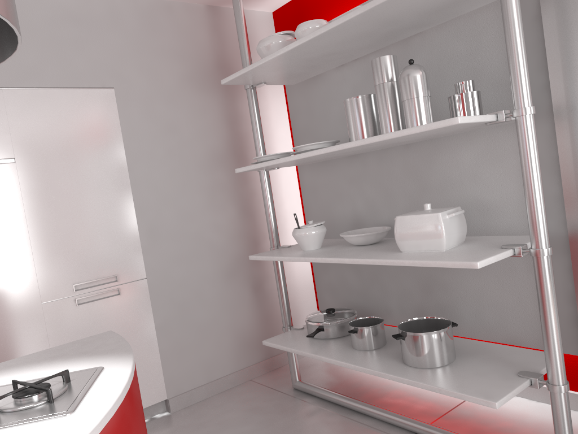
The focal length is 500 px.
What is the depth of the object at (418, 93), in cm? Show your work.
Endpoints: (409, 59), (420, 125)
True size ≈ 26.5 cm
Size in the image = √((420 − 409)² + (125 − 59)²) = 67 px
Depth = focal length × true size ÷ size in the image = 500 × 26.5 ÷ 67 = 197.8 cm
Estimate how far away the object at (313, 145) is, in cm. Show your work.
Endpoints: (293, 150), (340, 141)
True size ≈ 24.0 cm
Size in the image = √((340 − 293)² + (150 − 141)²) = 48 px
Depth = focal length × true size ÷ size in the image = 500 × 24.0 ÷ 48 = 250.0 cm
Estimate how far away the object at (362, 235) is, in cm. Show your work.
Endpoints: (340, 236), (390, 228)
True size ≈ 27.0 cm
Size in the image = √((390 − 340)² + (236 − 228)²) = 51 px
Depth = focal length × true size ÷ size in the image = 500 × 27.0 ÷ 51 = 264.7 cm
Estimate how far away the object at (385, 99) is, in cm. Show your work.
Endpoints: (383, 55), (393, 131)
True size ≈ 32.9 cm
Size in the image = √((393 − 383)² + (131 − 55)²) = 77 px
Depth = focal length × true size ÷ size in the image = 500 × 32.9 ÷ 77 = 213.6 cm
